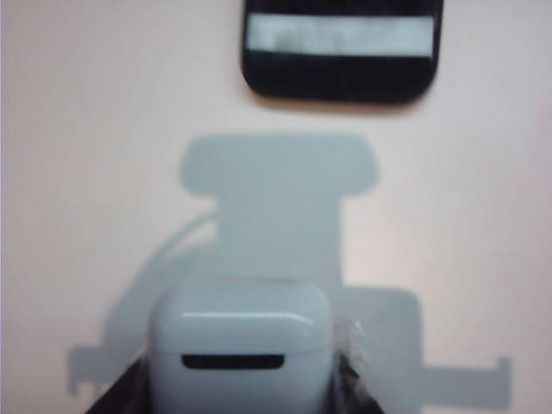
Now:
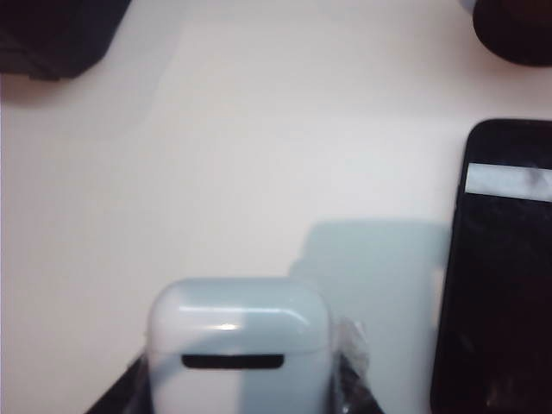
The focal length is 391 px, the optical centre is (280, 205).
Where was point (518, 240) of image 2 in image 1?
out of view
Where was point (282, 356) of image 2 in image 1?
moved
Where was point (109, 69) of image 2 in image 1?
out of view
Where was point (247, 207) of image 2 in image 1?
out of view
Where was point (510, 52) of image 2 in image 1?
out of view
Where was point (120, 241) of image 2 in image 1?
out of view
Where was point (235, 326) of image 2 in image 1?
moved
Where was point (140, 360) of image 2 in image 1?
on the gripper
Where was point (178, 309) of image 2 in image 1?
moved
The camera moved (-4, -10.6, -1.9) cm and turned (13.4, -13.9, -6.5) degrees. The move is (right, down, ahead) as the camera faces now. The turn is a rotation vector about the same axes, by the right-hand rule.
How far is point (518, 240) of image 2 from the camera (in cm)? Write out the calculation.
In image 1: out of view, so can't triangulate
Depth by eye ≈ 19.8 cm
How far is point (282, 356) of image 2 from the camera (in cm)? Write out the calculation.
In image 1: it moved, so can't triangulate
Depth by eye ≈ 8.5 cm
